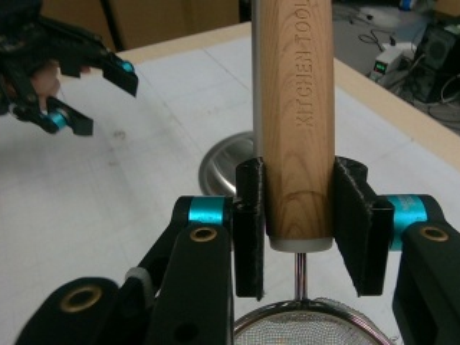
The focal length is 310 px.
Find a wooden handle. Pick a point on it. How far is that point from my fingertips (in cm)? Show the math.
Where the fingertips would meet: pixel (290, 196), depth ≈ 11.2 cm
Wooden handle: pixel (296, 40), depth ≈ 9.6 cm
Forward = object depth - fingertip depth = 9.6 - 11.2 = -1.6 cm
Right of the fingertips ≈ 0.1 cm
Down from the fingertips ≈ -4.9 cm
Total distance = √(forward² + right² + down²) = √((-1.6)² + 0.1² + (-4.9)²) = 5.2 cm
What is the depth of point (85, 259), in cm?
29.7
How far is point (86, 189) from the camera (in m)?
0.355
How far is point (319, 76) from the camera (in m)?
0.095
